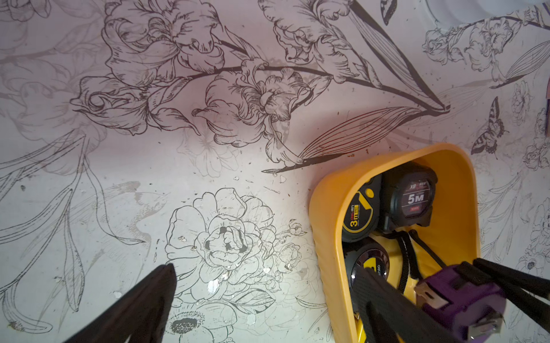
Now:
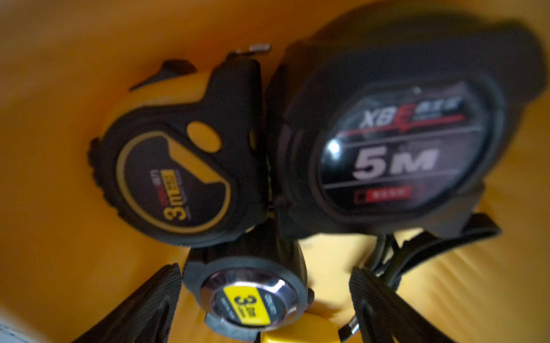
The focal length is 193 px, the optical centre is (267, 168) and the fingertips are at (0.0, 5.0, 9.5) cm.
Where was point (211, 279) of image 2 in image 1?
[360, 258]
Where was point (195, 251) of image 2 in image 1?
[350, 246]
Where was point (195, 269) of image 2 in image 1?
[353, 254]
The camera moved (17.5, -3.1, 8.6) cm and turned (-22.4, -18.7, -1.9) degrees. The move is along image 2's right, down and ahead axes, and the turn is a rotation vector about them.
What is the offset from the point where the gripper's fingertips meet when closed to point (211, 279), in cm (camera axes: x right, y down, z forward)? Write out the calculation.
In image 1: (360, 258)
Lens distortion: small
Corrected for the turn = (360, 258) rotated by (22.4, 18.7, 1.9) degrees = (436, 191)
Parallax in x = 436 - 211 = 225 px
Pixels from centre = 436 - 267 = 169 px
Depth = (focal length · move right - pixels from centre · move ahead) / parallax = (193 · 17.5 - 169 · 8.6) / 225 = (3377.5 - 1453.4) / 225 = 1924.1 / 225 = 8.6 cm
Right of the camera ≈ -2.5 cm
Down from the camera ≈ 4.7 cm
From the fingertips = (right, down, depth) - fingertips = (-2.5, 4.7, 8.6) - (0.0, 5.0, 9.5) = (-2.5, -0.3, -0.9) cm
Between the fingers? maybe
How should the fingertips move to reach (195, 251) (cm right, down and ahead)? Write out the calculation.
In image 1: (350, 246)
Lens distortion: small
Corrected for the turn = (350, 246) rotated by (22.4, 18.7, 1.9) degrees = (426, 178)
Parallax in x = 426 - 195 = 231 px
Pixels from centre = 426 - 267 = 159 px
Depth = (focal length · move right - pixels from centre · move ahead) / parallax = (193 · 17.5 - 159 · 8.6) / 231 = (3377.5 - 1367.4) / 231 = 2010.1 / 231 = 8.7 cm
Right of the camera ≈ -3.2 cm
Down from the camera ≈ 3.5 cm
From the fingertips = (right, down, depth) - fingertips = (-3.2, 3.5, 8.7) - (0.0, 5.0, 9.5) = (-3.2, -1.5, -0.8) cm
Between the fingers? maybe
